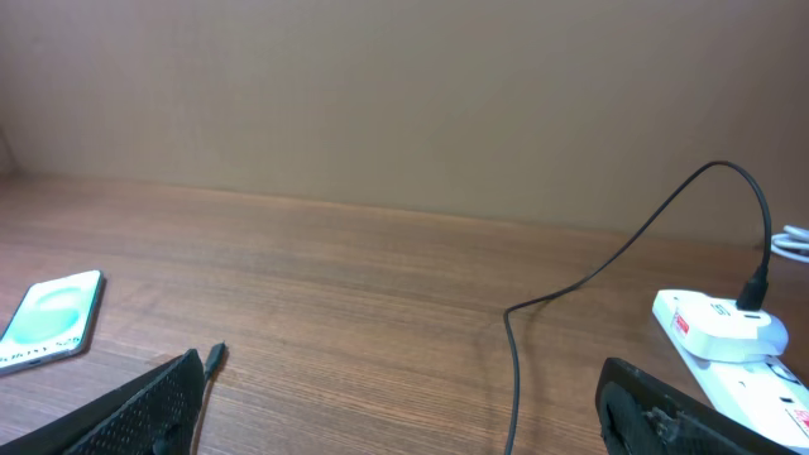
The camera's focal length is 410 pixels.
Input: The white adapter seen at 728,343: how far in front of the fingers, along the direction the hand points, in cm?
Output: 17.2 cm
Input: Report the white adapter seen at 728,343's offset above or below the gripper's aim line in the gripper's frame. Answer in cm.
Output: 13.6 cm down
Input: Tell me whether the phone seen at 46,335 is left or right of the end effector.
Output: left
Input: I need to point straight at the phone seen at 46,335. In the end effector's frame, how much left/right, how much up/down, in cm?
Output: 32.8 cm left and 17.5 cm down
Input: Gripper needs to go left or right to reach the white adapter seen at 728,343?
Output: right
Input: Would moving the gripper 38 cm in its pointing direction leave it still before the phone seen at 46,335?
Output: no
